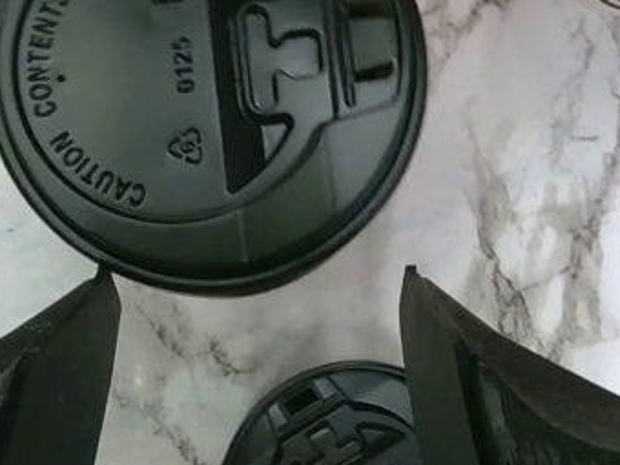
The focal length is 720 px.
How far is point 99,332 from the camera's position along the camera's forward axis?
13.8 cm

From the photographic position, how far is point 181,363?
253mm

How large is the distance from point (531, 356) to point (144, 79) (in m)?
0.083

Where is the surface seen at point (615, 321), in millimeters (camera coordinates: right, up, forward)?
(112, -33, 266)

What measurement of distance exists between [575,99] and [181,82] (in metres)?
0.179

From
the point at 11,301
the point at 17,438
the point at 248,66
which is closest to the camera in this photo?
the point at 17,438

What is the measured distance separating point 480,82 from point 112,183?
167 millimetres

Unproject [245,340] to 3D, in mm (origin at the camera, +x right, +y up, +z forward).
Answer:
(-23, -38, 255)

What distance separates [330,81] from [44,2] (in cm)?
5.6

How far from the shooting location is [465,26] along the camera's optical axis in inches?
10.17

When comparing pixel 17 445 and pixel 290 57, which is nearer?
pixel 17 445

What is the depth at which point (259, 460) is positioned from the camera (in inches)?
9.82

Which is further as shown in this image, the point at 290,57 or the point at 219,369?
the point at 219,369

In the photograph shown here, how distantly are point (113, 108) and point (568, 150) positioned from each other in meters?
0.185

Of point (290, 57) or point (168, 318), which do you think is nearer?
point (290, 57)

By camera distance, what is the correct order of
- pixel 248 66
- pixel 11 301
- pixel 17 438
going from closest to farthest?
pixel 17 438, pixel 248 66, pixel 11 301

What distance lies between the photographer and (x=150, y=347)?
0.826 ft

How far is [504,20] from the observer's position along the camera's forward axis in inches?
10.22

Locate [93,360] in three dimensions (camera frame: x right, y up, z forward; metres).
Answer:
(-0.040, -0.024, 0.133)

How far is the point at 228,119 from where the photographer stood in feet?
0.434

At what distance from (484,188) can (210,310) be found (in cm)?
10.7

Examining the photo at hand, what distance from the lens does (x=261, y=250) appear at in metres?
0.134

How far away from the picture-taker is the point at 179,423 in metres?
0.253
